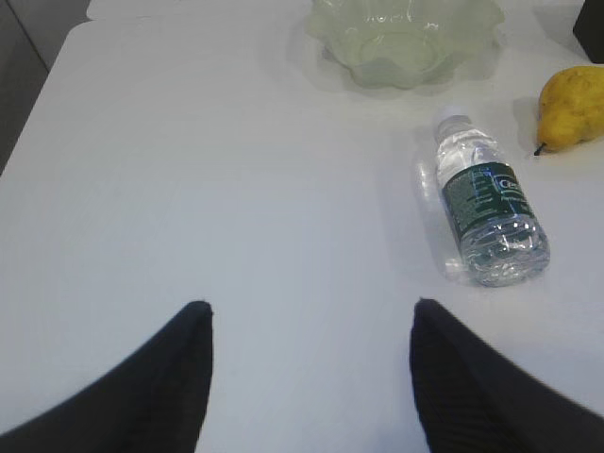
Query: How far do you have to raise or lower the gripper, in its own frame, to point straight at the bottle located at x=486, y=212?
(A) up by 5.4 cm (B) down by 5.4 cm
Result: (B) down by 5.4 cm
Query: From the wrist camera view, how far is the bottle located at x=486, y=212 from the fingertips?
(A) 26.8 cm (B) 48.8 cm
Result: (A) 26.8 cm
